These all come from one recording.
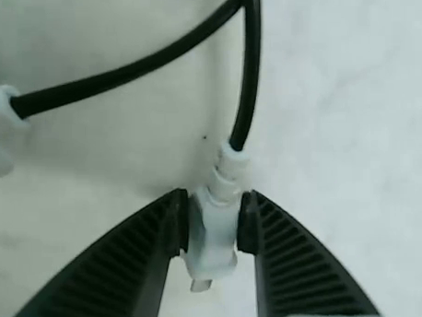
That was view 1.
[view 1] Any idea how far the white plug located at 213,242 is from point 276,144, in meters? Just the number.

0.034

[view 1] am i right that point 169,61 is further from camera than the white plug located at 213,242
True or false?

False.

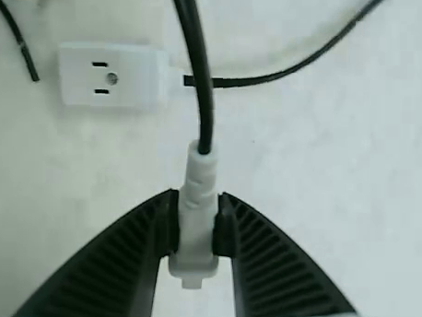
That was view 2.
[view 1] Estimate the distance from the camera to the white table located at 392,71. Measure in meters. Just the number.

0.103

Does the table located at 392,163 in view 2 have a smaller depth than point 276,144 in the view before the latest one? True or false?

False.

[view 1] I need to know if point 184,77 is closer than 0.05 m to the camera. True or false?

False.

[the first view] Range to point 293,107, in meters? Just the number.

0.109

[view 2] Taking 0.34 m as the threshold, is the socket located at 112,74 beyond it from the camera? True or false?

False.

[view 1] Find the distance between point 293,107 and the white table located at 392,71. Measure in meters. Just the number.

0.026

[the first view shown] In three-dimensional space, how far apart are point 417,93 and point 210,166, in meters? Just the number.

0.059

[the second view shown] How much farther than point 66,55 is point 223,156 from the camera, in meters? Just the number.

0.028

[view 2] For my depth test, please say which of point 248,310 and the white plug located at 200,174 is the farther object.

white plug located at 200,174

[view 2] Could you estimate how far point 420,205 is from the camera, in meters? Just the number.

0.222

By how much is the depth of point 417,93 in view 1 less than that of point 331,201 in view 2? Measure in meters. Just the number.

0.114

